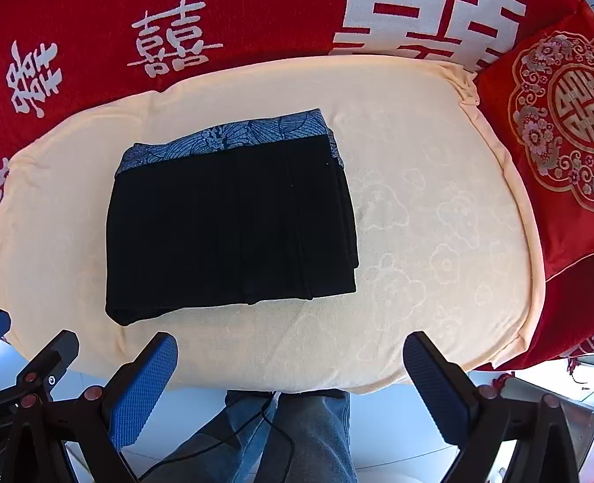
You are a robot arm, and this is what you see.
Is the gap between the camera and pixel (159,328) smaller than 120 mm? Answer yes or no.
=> no
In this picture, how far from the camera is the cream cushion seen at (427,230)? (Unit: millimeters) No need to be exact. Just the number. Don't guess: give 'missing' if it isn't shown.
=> 326
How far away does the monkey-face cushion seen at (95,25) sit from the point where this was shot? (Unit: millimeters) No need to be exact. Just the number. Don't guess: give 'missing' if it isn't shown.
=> missing
